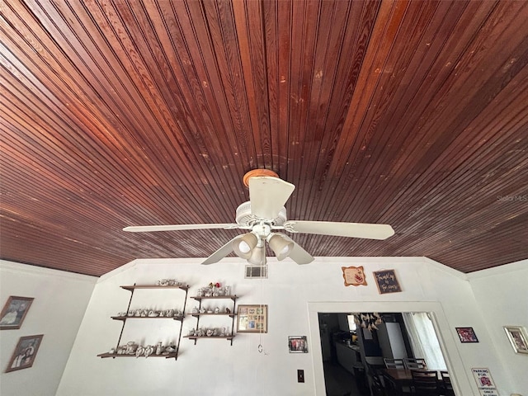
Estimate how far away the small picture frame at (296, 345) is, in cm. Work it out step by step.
Opposite edges: (287, 344), (307, 344)
Actual size ≈ 25.8 cm
Apparent size = 307 − 287 = 20 px
Focal length ≈ 220 px
Depth = focal length × actual size / apparent size = 220 × 25.8 / 20 = 283.8 cm
